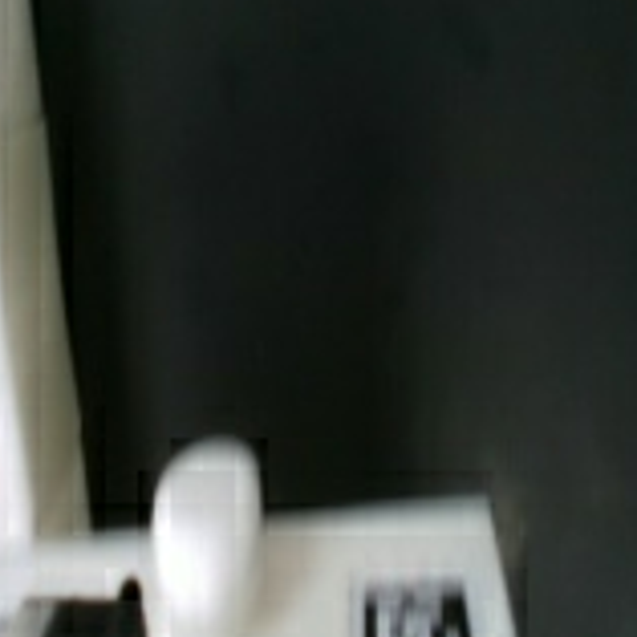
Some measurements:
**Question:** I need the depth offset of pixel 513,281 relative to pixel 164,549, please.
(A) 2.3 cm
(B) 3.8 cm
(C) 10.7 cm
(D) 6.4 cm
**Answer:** D

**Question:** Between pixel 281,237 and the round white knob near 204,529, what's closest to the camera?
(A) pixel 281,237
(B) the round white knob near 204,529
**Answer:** B

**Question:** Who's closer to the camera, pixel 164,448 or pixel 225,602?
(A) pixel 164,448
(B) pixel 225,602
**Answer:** B

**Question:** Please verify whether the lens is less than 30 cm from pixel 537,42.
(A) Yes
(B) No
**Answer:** A

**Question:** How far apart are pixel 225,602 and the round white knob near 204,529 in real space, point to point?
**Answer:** 0.8 cm

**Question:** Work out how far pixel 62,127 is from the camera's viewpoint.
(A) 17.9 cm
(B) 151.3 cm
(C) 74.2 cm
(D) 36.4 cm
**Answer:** A

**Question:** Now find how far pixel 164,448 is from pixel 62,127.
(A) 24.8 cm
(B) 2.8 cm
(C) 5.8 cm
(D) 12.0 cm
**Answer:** C

